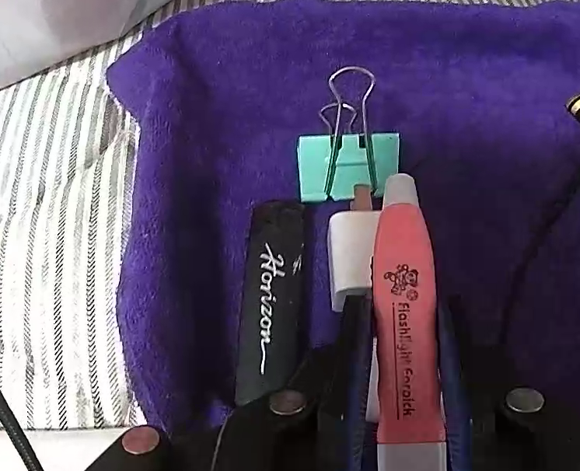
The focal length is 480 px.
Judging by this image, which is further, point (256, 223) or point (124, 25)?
point (124, 25)

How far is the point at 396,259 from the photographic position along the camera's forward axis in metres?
0.12

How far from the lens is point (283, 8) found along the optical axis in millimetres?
208

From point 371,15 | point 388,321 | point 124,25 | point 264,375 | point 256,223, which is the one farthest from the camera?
point 124,25

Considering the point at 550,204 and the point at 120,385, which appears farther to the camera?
the point at 550,204

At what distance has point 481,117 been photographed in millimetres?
218

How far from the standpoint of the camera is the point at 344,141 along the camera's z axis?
0.613 feet

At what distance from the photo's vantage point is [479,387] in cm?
8.2

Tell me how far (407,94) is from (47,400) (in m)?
0.22

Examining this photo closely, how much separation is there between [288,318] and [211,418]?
4.5 cm

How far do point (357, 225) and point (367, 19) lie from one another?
0.11 metres

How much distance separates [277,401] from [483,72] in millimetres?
213

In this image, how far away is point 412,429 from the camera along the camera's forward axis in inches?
4.20

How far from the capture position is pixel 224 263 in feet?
0.60

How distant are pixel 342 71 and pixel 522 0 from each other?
0.17 m

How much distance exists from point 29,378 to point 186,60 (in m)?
0.15

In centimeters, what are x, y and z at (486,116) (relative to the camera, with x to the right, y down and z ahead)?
(9.7, -6.0, 21.9)

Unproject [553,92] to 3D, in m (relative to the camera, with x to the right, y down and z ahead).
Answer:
(0.143, -0.079, 0.226)

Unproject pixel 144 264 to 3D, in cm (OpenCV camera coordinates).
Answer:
(-4.9, 1.0, 15.4)

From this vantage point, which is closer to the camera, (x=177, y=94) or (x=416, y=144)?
(x=177, y=94)

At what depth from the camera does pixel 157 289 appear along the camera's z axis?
0.15 meters

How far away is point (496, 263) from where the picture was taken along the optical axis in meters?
0.18

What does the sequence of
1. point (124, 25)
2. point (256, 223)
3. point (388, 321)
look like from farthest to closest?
point (124, 25) → point (256, 223) → point (388, 321)
